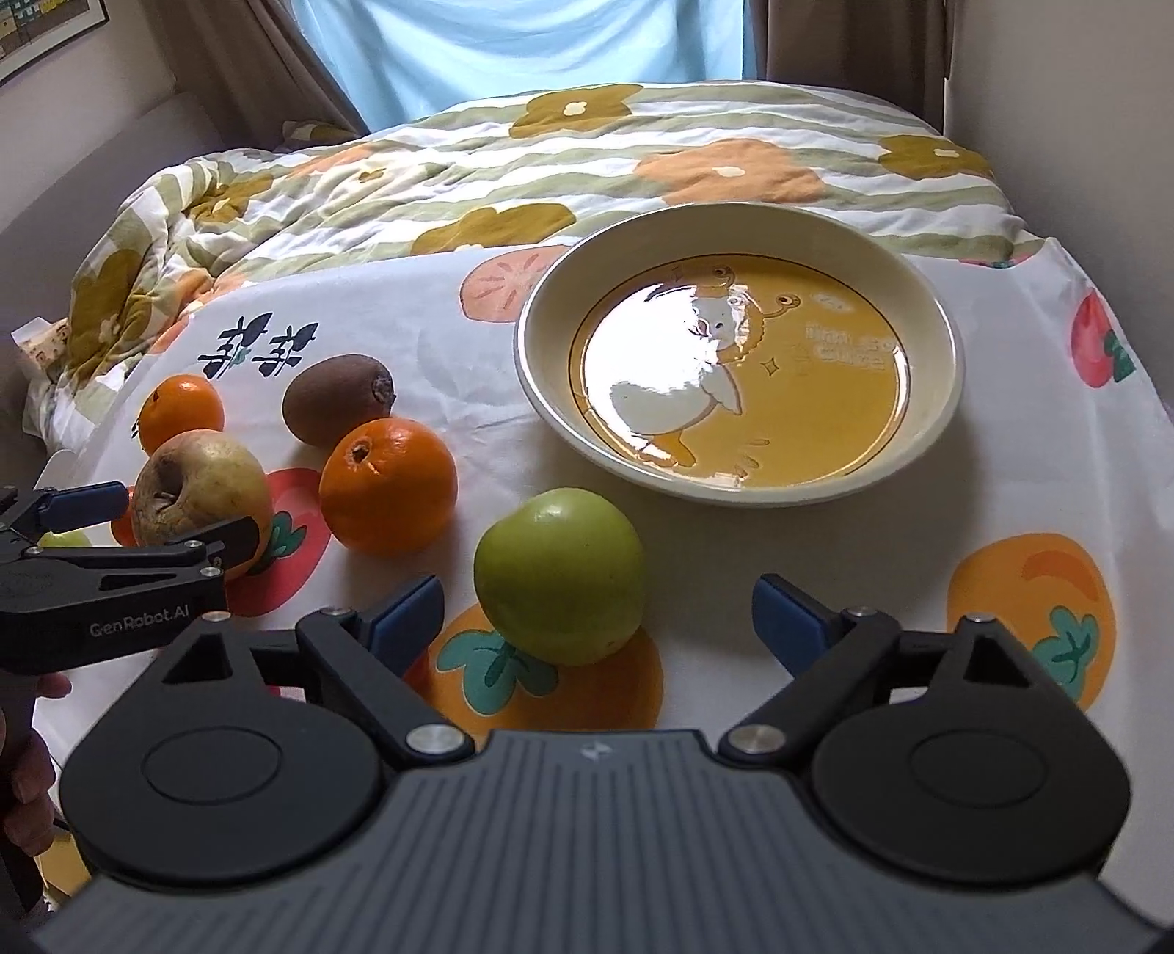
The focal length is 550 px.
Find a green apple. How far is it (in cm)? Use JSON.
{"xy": [556, 568], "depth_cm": 15.6}
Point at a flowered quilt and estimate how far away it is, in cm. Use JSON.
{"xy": [552, 166], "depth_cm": 84.3}
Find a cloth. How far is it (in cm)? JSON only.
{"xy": [1037, 514], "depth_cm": 17.6}
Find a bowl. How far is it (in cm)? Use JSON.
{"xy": [719, 352], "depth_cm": 25.2}
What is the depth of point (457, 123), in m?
1.088
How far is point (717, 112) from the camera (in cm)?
89.2
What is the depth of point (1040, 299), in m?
0.242
